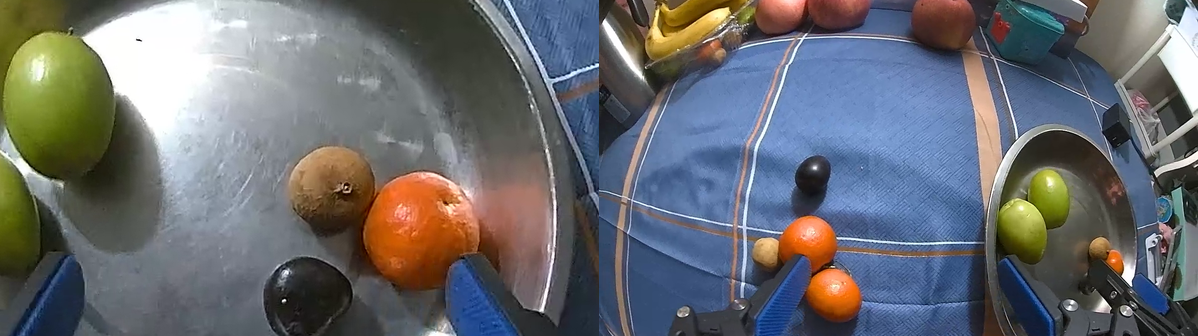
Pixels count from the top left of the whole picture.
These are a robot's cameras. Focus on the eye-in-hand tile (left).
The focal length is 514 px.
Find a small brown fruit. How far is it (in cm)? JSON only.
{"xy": [331, 187], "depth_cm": 14.7}
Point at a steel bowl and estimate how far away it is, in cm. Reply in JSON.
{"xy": [531, 80], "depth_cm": 14.6}
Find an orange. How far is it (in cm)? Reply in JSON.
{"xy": [420, 232], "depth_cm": 13.5}
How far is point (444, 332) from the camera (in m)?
0.15
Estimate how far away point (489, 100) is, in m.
0.16
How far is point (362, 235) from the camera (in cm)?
16.4
